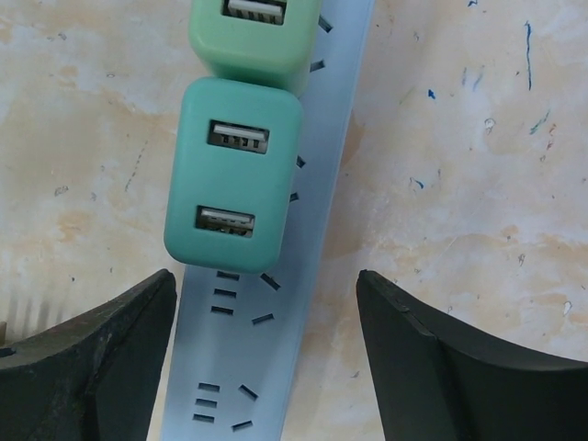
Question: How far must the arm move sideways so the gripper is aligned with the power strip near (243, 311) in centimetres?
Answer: Left: 0.9 centimeters

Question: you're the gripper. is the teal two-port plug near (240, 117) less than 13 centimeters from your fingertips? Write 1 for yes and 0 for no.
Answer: 1

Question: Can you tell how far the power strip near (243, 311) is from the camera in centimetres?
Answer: 13.6 centimeters

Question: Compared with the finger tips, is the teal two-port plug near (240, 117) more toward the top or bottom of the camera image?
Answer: Top

